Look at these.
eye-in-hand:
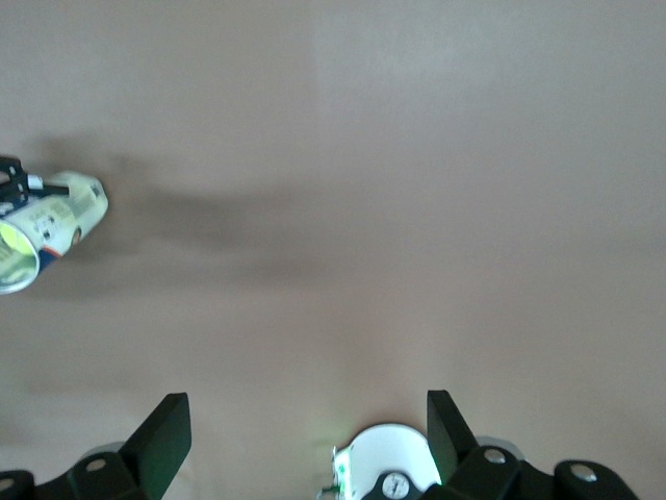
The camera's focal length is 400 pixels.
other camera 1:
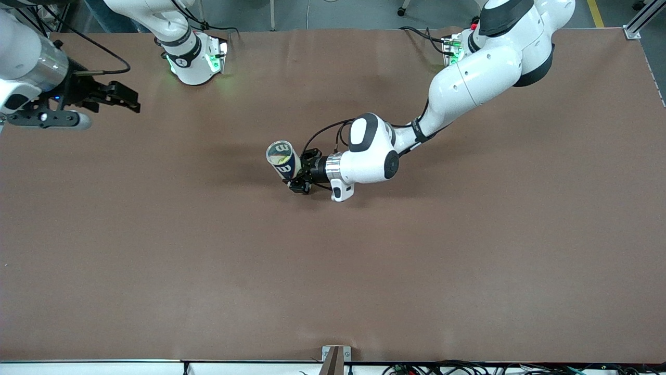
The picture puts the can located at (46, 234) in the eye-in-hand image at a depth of 43 centimetres.
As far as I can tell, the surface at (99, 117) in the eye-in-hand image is 54 centimetres from the camera.
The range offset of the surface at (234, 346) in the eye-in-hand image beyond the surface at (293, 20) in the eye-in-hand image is 15 centimetres.
